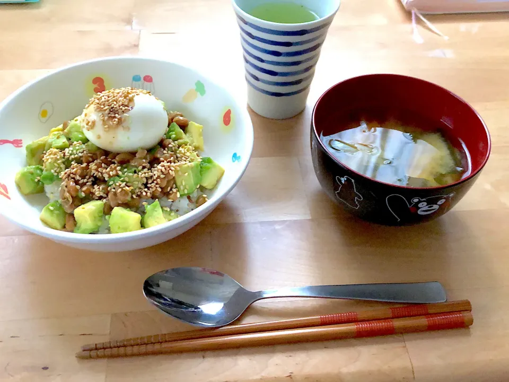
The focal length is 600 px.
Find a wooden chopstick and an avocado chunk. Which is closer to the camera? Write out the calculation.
Wooden chopstick: pixel (295, 337), depth ≈ 33.6 cm
Avocado chunk: pixel (187, 178), depth ≈ 38.3 cm
Depths: 33.6 < 38.3
Closer: wooden chopstick
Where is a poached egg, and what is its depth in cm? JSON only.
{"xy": [124, 119], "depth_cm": 37.6}
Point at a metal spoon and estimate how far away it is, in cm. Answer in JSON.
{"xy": [234, 299], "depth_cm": 34.9}
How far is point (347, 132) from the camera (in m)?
0.395
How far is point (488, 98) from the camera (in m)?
0.478
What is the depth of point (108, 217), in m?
0.365
